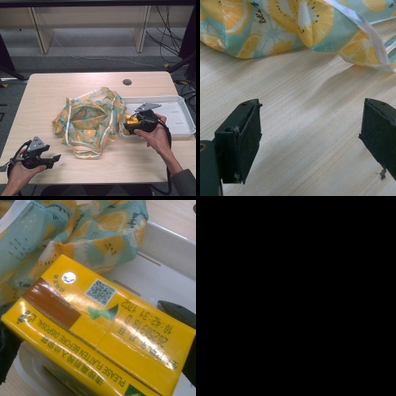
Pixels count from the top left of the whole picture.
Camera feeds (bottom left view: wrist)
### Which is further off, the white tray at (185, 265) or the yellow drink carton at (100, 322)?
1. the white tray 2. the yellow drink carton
1

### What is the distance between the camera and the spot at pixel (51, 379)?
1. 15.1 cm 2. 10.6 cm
1

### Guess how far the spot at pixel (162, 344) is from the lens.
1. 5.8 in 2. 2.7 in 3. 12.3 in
2

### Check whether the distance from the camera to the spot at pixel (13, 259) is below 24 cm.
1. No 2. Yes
2

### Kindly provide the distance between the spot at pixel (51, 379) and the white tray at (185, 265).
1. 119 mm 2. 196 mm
2

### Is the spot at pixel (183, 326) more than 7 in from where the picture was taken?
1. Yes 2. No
2

